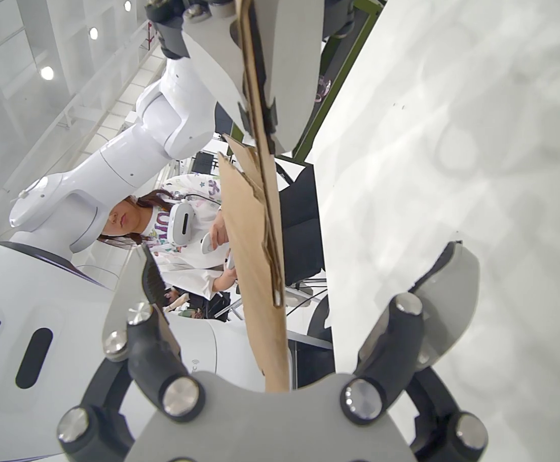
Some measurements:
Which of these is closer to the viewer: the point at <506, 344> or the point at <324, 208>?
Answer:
the point at <506, 344>
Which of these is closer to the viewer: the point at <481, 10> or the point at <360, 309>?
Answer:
the point at <481, 10>
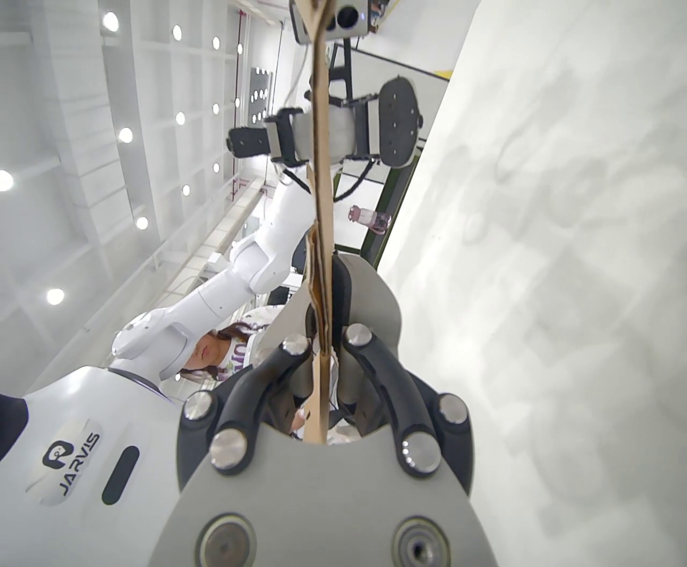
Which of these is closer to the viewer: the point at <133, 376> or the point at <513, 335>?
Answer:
the point at <513, 335>
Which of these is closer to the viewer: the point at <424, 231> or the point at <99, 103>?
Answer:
the point at <424, 231>
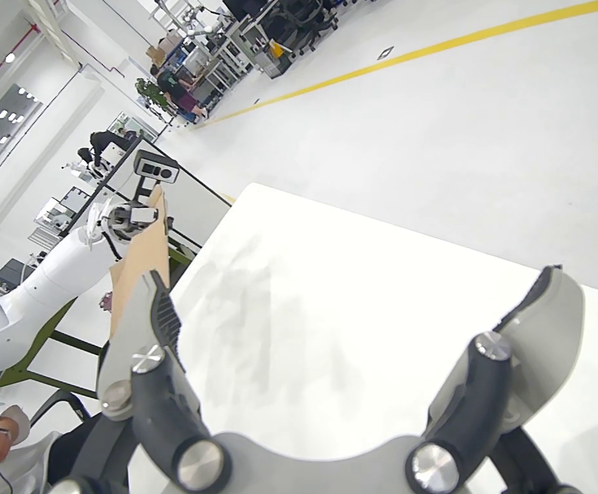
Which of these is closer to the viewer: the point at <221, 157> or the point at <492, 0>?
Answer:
the point at <492, 0>
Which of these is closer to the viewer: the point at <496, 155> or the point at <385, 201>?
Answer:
the point at <496, 155>
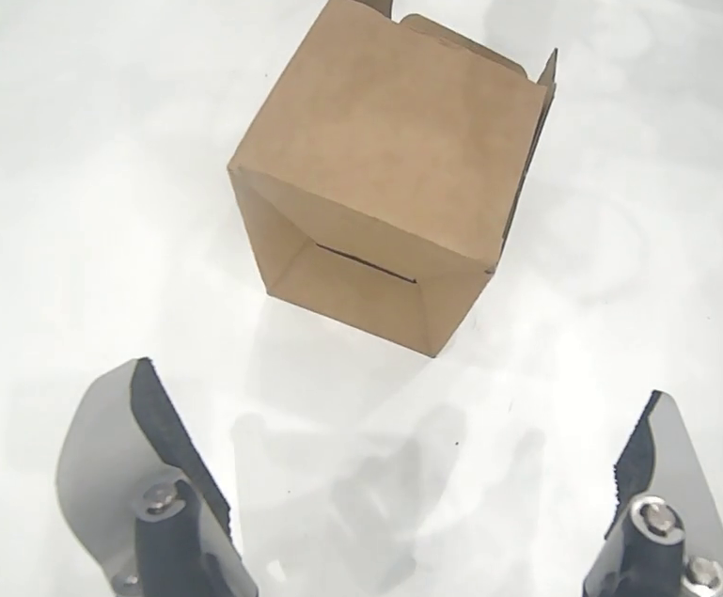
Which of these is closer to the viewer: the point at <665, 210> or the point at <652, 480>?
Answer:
the point at <652, 480>
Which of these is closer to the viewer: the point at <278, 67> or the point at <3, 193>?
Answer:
the point at <3, 193>
